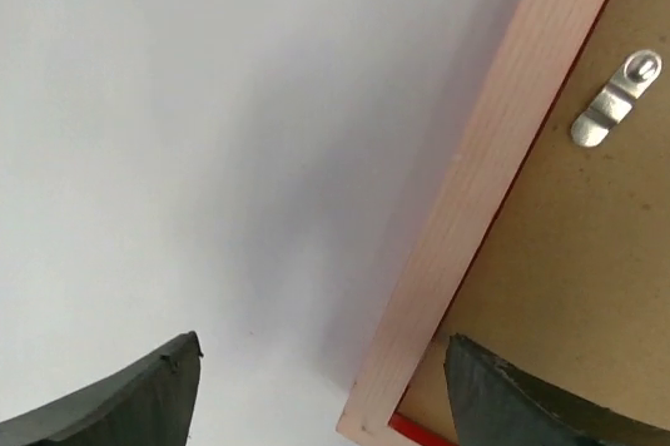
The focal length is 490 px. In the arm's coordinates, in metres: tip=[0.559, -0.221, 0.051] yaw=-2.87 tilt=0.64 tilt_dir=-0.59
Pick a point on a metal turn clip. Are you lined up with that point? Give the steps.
Metal turn clip: at (615, 98)
Where the gripper would land, going straight down: (349, 312)
Gap right in the image ≈ 0.068 m
Gap up in the image ≈ 0.071 m
Image right, in the arm's axes = (cos(yaw), sin(yaw)) = (cos(-2.87), sin(-2.87)) = (-0.963, -0.268)
Image up, in the arm's axes = (-sin(yaw), cos(yaw)) = (0.268, -0.963)
Move = gap right * image right + gap up * image up = 0.068 * (-0.963, -0.268) + 0.071 * (0.268, -0.963) = (-0.046, -0.087) m
New position = tip + move = (0.559, -0.221) + (-0.046, -0.087) = (0.513, -0.308) m
Length of the move = sqrt((-0.046)^2 + (-0.087)^2) = 0.098 m
Lined up (within 0.02 m)? 0.098 >= 0.02, so no
